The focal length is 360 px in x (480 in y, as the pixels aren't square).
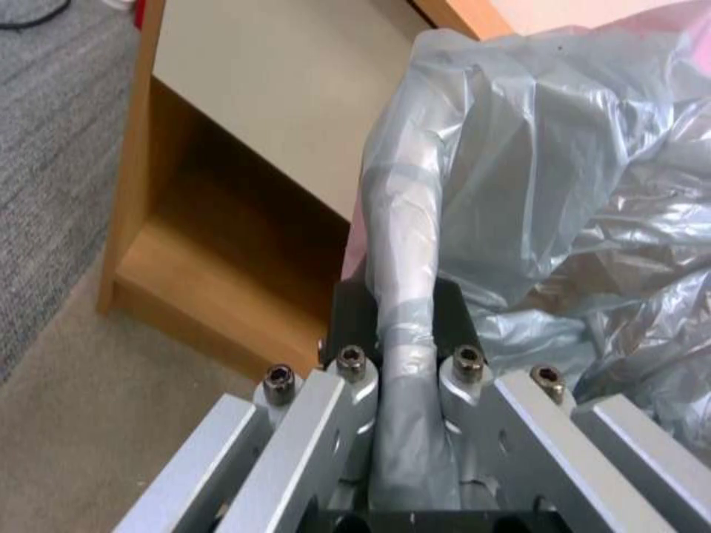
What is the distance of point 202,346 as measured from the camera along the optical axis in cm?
47.5

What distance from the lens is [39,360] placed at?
1.274 ft

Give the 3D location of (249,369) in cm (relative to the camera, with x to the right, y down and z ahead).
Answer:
(-14.3, 10.5, 49.3)

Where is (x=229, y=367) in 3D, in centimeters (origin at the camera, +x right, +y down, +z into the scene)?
(-17.4, 10.5, 49.8)

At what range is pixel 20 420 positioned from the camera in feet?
1.176

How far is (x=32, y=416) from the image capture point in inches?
14.35

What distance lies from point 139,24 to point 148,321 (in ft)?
1.768

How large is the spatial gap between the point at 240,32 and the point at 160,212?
290 mm

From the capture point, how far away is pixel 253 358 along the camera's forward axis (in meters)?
0.477

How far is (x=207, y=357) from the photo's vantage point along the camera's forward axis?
0.489 meters

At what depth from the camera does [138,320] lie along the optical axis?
46.1 centimetres

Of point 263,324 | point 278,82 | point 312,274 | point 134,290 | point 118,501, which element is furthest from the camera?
point 312,274

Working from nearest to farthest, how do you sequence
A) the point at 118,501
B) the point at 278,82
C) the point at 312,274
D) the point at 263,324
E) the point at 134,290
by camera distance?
the point at 278,82
the point at 118,501
the point at 134,290
the point at 263,324
the point at 312,274

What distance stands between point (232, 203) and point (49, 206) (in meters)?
0.231

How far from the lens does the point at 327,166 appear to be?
316 millimetres

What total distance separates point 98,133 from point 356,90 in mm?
502

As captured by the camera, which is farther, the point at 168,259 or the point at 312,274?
the point at 312,274

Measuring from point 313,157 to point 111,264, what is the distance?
10.41 inches

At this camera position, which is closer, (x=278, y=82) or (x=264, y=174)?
(x=278, y=82)

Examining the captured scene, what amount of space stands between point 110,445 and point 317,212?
0.416m

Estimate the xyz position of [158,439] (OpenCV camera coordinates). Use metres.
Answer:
(-0.228, 0.151, 0.415)

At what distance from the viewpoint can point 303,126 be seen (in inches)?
11.72

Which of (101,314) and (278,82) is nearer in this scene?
(278,82)
